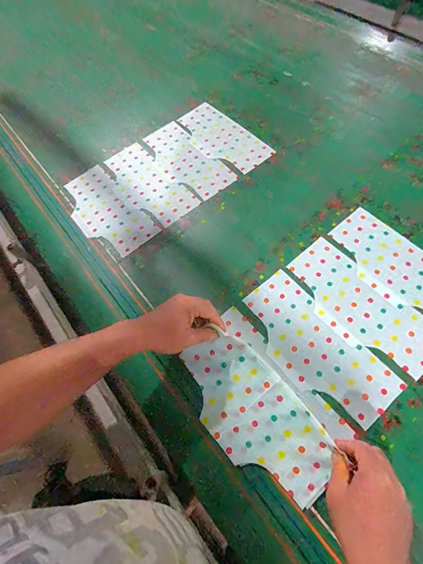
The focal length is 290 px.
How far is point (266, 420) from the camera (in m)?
0.44
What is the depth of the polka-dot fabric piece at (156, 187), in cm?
71.9
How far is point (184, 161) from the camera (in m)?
0.74
